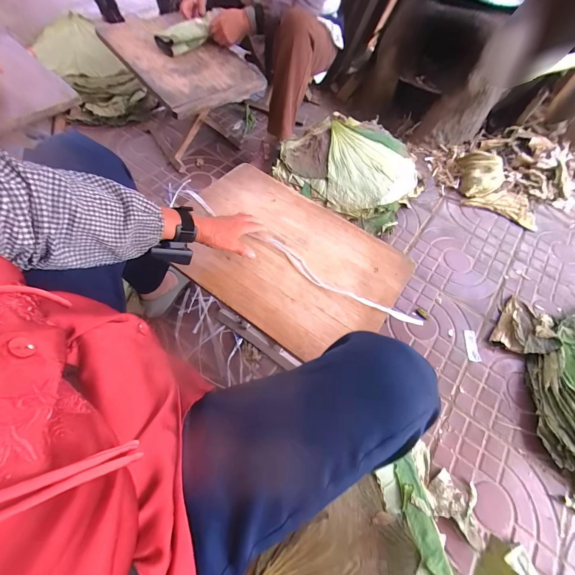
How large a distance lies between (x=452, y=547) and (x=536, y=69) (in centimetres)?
147.7

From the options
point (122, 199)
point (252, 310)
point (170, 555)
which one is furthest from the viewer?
point (252, 310)

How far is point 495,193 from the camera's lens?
1.081 meters

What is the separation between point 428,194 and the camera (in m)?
1.117

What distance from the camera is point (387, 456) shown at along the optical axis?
0.878 feet

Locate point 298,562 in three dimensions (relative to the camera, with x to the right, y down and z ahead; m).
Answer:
(0.020, 0.494, 0.500)

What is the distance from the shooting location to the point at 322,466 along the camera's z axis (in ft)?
0.822

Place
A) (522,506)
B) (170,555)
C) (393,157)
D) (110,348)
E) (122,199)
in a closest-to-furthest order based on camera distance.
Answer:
(170,555) → (110,348) → (122,199) → (522,506) → (393,157)

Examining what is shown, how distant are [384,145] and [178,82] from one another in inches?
27.48

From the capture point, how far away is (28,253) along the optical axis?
11.76 inches

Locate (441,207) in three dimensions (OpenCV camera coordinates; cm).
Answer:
(60.0, -31.4, 108.8)

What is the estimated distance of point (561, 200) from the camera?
1.100 m

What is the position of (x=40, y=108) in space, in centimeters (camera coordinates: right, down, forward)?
(-62.4, -45.3, 70.5)

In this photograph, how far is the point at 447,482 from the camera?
2.063 ft

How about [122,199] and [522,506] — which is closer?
[122,199]

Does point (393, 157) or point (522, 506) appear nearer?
point (522, 506)

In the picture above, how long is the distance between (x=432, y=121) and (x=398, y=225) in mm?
524

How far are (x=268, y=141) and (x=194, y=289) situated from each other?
60.4 cm

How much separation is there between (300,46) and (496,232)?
0.903m

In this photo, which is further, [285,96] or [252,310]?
[285,96]

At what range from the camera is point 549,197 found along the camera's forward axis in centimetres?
110.2

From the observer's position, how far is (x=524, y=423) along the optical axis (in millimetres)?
713

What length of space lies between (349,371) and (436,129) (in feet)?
4.209
